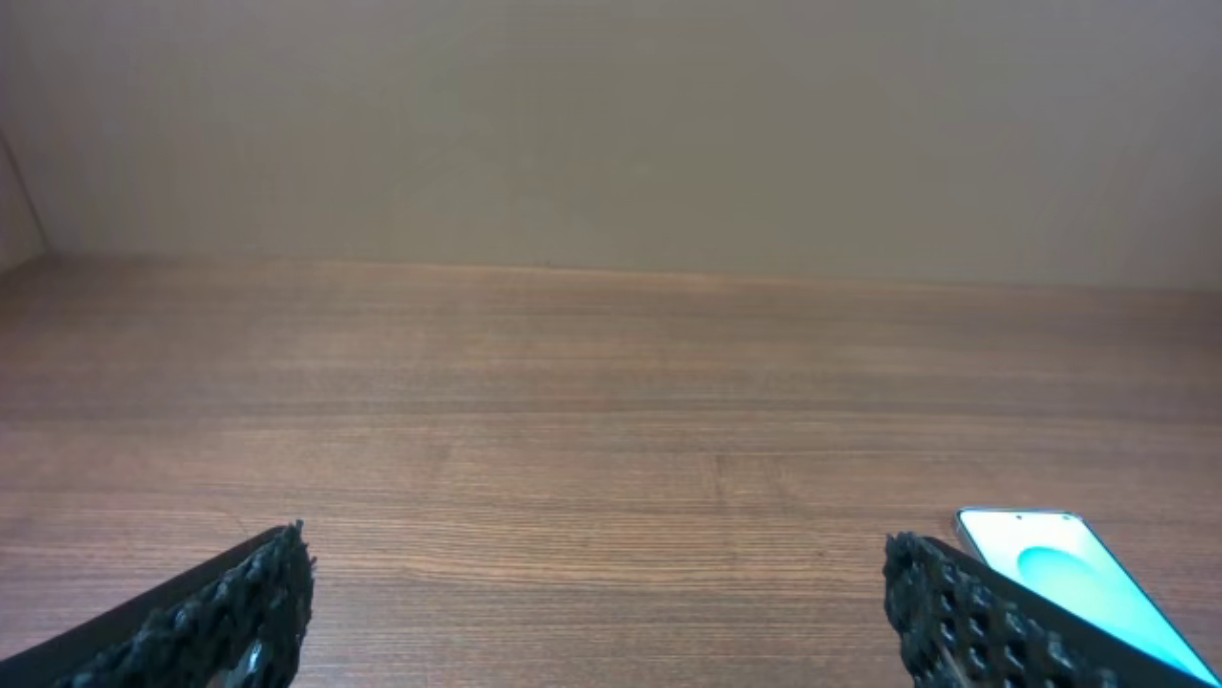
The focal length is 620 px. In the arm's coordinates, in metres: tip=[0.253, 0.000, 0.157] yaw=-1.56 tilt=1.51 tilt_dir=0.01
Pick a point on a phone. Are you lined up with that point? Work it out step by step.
Phone: pixel (1041, 547)
Where the gripper would land, going straight down: below the image
Gap right in the image ~ 0.232 m
Gap up in the image ~ 0.162 m
Image right, in the arm's axes = (cos(yaw), sin(yaw)) = (cos(-1.56), sin(-1.56)) = (0.011, -1.000)
Image up, in the arm's axes = (-sin(yaw), cos(yaw)) = (1.000, 0.011)
Move = gap right * image right + gap up * image up = 0.232 * (0.011, -1.000) + 0.162 * (1.000, 0.011) = (0.165, -0.230) m
Target = tip + move = (0.253, 0.000) + (0.165, -0.230) = (0.418, -0.230) m
Length of the move = sqrt(0.165**2 + (-0.230)**2) = 0.283 m
Lined up (within 0.02 m)? 0.283 >= 0.02, so no
